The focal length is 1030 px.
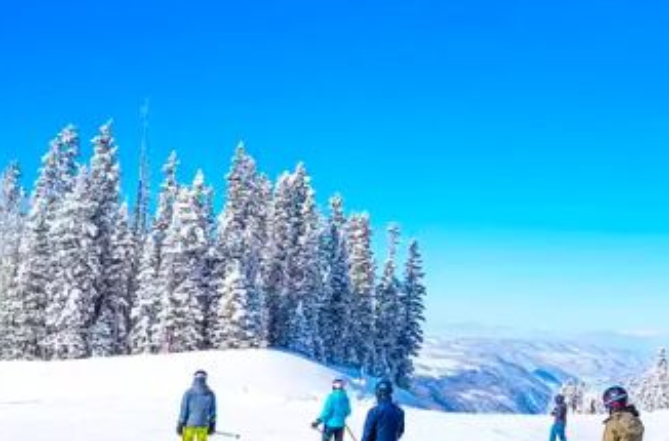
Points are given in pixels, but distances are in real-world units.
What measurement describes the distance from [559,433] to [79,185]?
4623cm

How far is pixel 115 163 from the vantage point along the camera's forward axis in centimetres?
7740

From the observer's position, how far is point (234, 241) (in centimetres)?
7820

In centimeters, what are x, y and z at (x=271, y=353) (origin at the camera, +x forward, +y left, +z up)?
(6107, 344, -755)

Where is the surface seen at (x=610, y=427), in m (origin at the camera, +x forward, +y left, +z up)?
(11.75, -3.16, -2.37)

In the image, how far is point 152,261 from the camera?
78511mm

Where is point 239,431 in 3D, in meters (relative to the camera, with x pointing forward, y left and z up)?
(34.48, 2.95, -6.70)

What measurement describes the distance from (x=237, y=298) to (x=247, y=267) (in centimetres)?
845

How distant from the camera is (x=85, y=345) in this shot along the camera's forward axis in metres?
74.6

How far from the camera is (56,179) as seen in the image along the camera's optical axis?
3232 inches

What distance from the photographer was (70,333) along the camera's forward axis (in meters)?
73.6

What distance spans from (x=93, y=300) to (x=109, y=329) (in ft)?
8.69

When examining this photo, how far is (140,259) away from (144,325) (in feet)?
26.1

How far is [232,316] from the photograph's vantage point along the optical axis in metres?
71.6

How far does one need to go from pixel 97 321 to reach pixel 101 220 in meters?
7.03

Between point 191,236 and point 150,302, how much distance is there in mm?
6747

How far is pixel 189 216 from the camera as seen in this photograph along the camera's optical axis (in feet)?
239

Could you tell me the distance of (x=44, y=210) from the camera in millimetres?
78741
